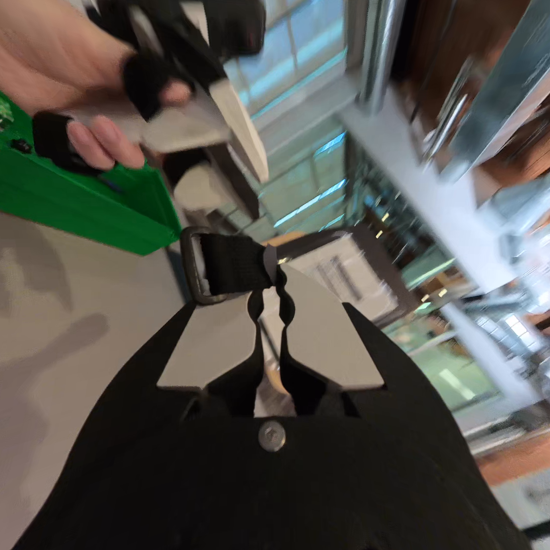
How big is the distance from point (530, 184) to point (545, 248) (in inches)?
22.64

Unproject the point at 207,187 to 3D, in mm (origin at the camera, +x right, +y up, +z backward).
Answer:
(-58, 75, -199)

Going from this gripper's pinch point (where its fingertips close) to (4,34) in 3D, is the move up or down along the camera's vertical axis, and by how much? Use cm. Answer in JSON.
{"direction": "up", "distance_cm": 11.9}

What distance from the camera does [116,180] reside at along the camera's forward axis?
524 millimetres

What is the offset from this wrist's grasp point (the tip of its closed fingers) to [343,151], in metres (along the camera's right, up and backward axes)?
(1.369, 2.452, -4.455)

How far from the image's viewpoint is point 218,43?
19.0 centimetres

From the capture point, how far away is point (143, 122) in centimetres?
15.9

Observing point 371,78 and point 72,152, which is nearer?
point 72,152

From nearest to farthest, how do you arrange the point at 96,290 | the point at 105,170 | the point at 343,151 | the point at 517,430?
the point at 105,170
the point at 96,290
the point at 517,430
the point at 343,151

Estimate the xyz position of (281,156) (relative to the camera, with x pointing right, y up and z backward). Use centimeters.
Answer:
(9.5, 181.4, -354.2)

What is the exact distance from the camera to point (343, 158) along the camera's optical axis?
4.792 m

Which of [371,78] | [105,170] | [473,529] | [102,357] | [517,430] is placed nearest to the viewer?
[473,529]

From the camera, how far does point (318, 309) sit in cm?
9.1

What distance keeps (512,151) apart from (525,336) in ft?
6.632

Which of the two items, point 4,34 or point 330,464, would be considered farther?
point 4,34

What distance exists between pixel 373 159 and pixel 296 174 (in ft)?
6.328

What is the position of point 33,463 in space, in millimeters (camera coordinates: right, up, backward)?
(-221, -172, -211)

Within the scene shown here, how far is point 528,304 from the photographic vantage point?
2.162m

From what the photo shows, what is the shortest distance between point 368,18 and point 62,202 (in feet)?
10.408

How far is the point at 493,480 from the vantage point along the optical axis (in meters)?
2.031

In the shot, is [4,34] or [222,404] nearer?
[222,404]

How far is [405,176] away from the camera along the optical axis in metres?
2.759

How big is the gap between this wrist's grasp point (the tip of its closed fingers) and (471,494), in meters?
0.119

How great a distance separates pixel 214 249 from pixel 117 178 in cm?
59.2

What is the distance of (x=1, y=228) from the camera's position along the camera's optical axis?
0.286 metres

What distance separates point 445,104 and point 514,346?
2.856 metres

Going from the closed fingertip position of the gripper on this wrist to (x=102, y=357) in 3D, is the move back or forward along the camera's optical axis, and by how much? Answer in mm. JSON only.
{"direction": "forward", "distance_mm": 169}
